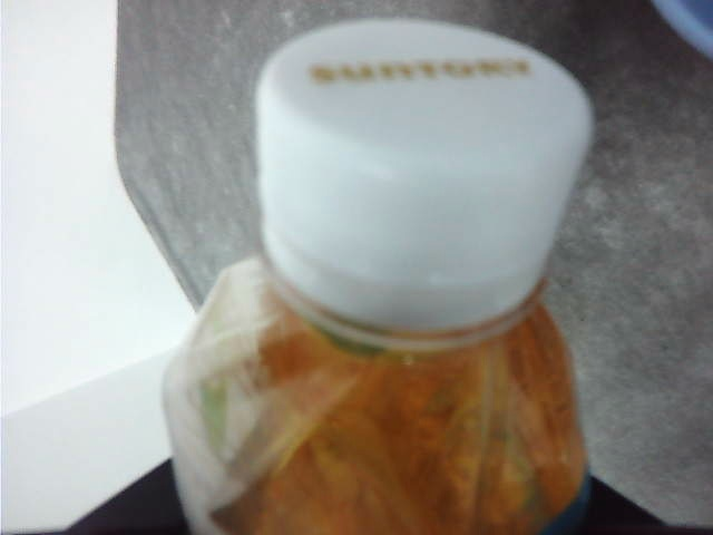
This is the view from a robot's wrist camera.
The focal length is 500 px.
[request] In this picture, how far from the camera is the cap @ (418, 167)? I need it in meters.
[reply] 0.216
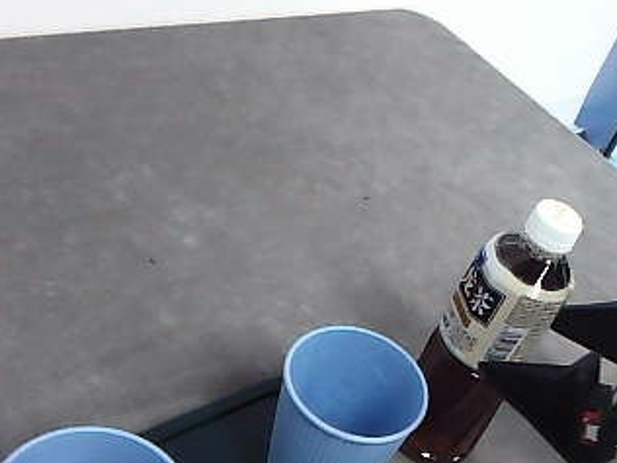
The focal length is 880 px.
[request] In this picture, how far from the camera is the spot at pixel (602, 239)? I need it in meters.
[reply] 0.925
